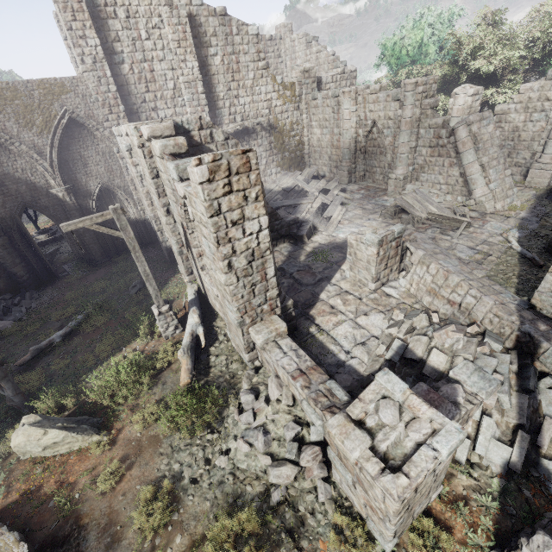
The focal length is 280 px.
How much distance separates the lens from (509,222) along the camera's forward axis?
496 inches

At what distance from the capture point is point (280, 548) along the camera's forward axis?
4.61m

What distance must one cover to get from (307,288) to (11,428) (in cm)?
984

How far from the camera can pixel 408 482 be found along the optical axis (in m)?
3.52

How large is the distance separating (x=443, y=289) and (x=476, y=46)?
2026 cm

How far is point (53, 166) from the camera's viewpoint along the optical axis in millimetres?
15148

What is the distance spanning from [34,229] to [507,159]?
137 feet

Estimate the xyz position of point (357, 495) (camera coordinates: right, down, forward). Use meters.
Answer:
(1.34, 3.61, 4.54)

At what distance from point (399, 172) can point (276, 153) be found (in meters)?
10.2

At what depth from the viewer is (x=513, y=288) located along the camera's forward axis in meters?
8.92

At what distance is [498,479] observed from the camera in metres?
4.92

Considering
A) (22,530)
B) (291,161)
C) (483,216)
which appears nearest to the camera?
(22,530)

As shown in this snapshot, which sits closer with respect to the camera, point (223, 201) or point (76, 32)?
point (223, 201)

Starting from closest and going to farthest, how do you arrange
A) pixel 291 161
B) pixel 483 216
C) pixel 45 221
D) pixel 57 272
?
pixel 483 216, pixel 57 272, pixel 291 161, pixel 45 221

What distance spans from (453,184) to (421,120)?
3953mm

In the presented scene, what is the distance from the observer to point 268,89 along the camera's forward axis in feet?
66.5

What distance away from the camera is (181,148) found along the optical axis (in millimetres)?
8250

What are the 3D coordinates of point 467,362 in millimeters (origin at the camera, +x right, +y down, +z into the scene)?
(4221, 1915, 6098)

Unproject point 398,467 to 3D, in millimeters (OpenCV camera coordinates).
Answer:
(1686, 2651, 3812)

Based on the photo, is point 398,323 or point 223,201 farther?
point 398,323

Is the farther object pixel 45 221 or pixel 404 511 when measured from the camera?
pixel 45 221

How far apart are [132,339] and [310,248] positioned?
8.32 m

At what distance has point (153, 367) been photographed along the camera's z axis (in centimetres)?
877
